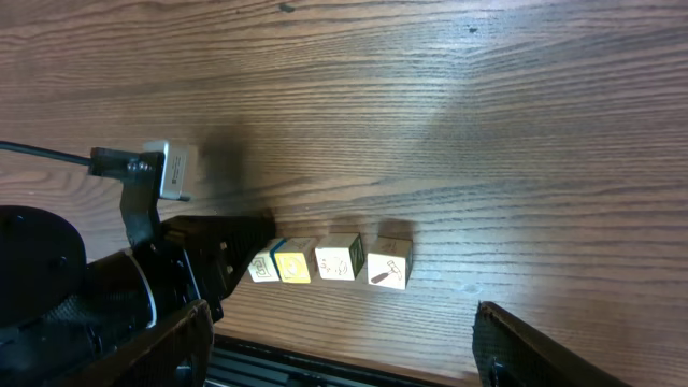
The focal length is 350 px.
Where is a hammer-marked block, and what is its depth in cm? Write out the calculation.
Location: (390, 259)
Edge pixels: (387, 286), (392, 238)
Size in the image = sqrt((392 - 387)^2 + (286 - 238)^2) = 48 px
Physical size: about 3.9 cm
Depth = focal length * physical size / size in the image = 350 * 3.9 / 48 = 28.4 cm
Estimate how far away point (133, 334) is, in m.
0.220
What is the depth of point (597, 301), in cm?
25.2
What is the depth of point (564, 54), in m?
0.210
